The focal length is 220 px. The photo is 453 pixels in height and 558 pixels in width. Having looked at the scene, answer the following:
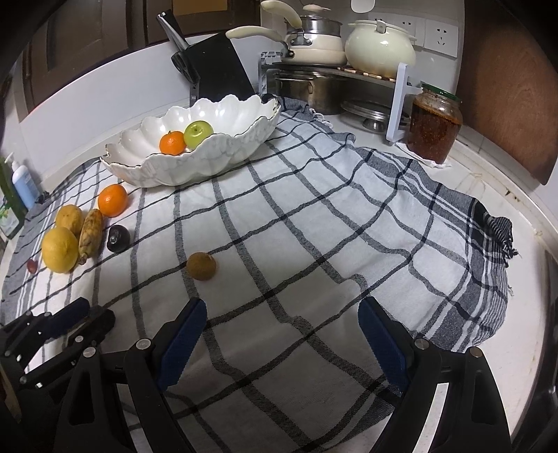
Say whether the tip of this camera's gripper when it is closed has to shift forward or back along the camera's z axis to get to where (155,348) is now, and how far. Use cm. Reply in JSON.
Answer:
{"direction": "back", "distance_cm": 6.6}

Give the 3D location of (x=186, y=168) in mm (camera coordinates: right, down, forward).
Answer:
(-105, -77, 211)

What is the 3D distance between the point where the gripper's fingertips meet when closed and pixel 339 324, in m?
0.045

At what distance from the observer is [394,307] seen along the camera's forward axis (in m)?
0.146

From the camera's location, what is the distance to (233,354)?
0.412ft

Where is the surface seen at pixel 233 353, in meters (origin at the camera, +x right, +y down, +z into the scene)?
(-0.032, 0.076, 0.126)

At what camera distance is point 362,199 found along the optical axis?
0.763 feet

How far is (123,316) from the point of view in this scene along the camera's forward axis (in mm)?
138

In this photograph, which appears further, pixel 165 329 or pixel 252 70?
pixel 252 70

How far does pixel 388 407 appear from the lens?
91 millimetres

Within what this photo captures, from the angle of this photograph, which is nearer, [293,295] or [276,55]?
[293,295]

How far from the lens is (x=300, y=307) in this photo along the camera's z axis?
5.91 inches

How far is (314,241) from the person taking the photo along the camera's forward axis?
193 millimetres

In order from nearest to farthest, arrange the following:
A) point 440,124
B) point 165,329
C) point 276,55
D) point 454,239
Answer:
point 165,329
point 454,239
point 440,124
point 276,55

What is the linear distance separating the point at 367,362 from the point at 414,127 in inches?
15.72

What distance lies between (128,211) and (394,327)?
299 millimetres

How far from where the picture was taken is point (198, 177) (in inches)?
9.64

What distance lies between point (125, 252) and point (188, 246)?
7.9 cm

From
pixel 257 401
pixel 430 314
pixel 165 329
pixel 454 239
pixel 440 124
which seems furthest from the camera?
pixel 440 124

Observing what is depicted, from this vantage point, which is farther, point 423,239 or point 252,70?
point 252,70

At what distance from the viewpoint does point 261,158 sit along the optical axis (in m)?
0.301

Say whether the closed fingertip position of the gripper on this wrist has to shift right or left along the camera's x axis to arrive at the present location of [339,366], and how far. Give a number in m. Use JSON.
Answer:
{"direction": "right", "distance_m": 0.036}

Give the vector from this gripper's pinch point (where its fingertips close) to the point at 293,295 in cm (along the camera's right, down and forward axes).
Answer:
(0.8, 0.5, 2.8)

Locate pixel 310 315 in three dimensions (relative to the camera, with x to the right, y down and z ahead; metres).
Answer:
(0.019, 0.053, 0.142)

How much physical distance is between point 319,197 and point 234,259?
118 millimetres

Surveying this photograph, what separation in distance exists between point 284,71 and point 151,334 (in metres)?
0.582

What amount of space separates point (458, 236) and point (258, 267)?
22.8cm
